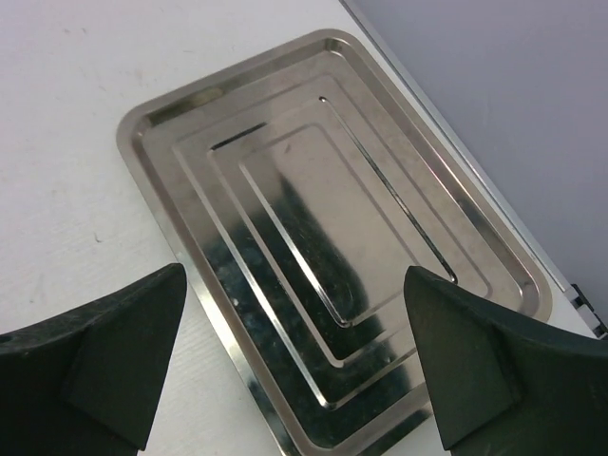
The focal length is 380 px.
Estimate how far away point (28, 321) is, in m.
0.282
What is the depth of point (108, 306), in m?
0.097
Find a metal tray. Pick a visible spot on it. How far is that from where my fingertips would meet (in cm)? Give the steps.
Where the fingertips would meet: at (294, 273), depth: about 14.9 cm
Metal tray: at (296, 184), depth: about 33.9 cm
Forward = object depth - fingertip depth = 33.9 - 14.9 = 19.0 cm
Right of the fingertips: about -0.2 cm
Down from the fingertips: about -5.7 cm
Total distance = sqrt(forward^2 + right^2 + down^2) = sqrt(19.0^2 + (-0.2)^2 + (-5.7)^2) = 19.8 cm
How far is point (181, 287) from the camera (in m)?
0.145
